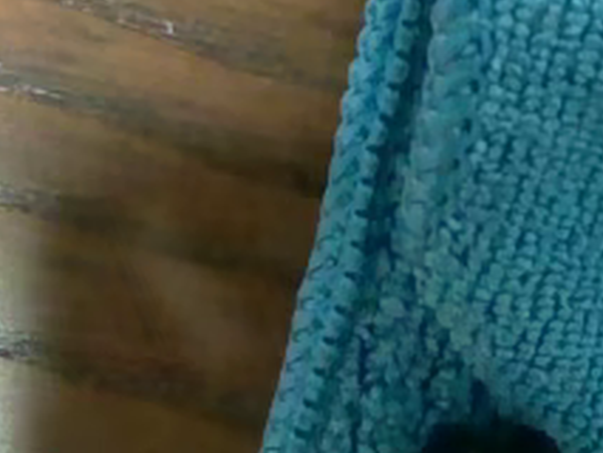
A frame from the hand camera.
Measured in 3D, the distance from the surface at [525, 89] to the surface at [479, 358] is 2.6 cm.
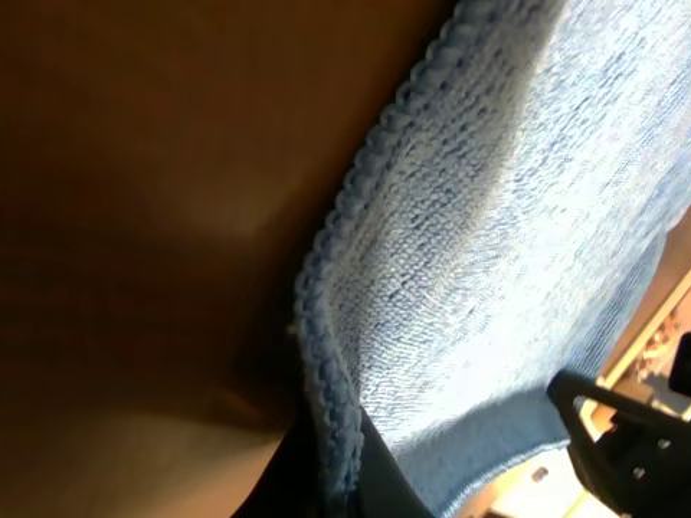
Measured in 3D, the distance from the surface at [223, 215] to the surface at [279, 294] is 2.1 cm.
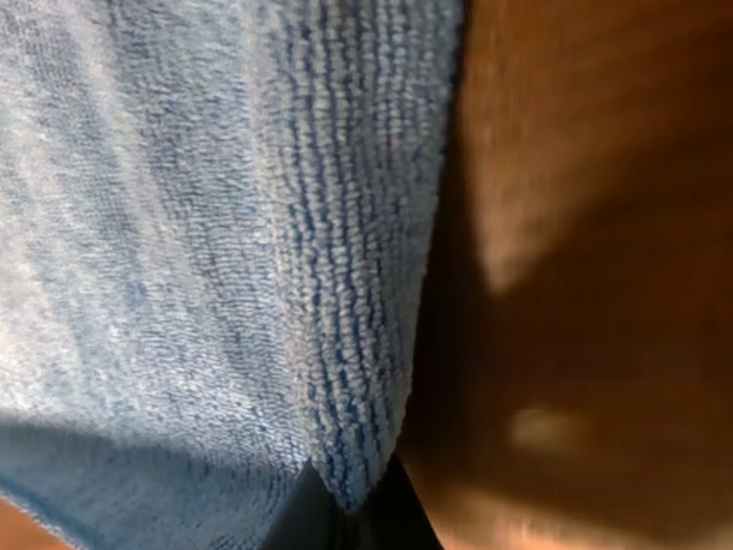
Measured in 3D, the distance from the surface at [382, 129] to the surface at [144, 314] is 7.8 cm.
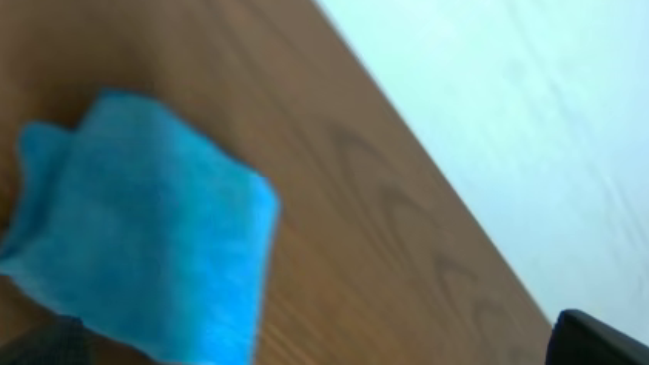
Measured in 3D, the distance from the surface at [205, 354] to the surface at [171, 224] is 7.7 cm.
